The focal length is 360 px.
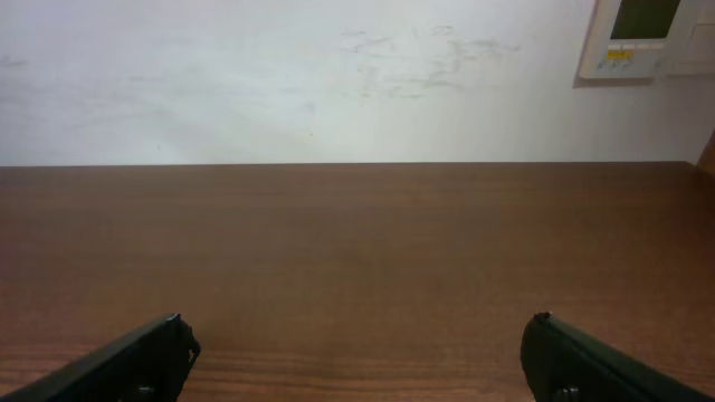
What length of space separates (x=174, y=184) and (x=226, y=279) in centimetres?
26.3

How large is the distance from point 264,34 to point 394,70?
0.647ft

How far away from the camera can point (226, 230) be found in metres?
0.443

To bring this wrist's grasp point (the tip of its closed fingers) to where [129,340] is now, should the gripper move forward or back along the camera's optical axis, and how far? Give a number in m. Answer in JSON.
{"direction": "back", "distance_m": 0.020}

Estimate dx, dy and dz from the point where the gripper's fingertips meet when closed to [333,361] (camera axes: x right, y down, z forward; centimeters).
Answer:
(-1.6, 9.0, 18.5)

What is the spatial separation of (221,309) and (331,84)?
368mm

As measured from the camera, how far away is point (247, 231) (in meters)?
0.440

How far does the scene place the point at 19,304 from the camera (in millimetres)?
337

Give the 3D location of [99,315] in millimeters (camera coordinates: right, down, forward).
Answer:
(-229, 104, 323)

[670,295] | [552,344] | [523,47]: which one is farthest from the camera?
[523,47]

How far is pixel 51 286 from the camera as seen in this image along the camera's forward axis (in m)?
0.358

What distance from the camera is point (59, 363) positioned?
11.03 inches

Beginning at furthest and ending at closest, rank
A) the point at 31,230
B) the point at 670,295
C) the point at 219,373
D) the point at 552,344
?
1. the point at 31,230
2. the point at 670,295
3. the point at 219,373
4. the point at 552,344

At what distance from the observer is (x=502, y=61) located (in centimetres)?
53.4

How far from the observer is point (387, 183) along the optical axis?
0.551 meters

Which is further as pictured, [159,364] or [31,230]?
[31,230]

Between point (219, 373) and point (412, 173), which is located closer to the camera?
point (219, 373)

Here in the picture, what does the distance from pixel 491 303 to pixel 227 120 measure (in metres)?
0.473

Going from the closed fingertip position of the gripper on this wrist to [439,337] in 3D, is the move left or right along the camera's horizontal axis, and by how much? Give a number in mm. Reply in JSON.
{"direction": "right", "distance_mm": 71}

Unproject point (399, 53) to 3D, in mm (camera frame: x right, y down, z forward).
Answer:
(66, -215, 530)

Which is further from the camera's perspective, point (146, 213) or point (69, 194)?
point (69, 194)

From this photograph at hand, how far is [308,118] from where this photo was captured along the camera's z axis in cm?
58.2

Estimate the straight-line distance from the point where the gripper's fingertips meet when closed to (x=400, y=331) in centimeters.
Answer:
22.7

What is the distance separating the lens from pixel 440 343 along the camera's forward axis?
0.963 feet

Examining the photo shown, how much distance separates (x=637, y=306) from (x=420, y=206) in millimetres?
251

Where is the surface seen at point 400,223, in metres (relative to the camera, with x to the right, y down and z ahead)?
(0.057, 0.030, 0.452)

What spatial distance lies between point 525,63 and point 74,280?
0.632 metres
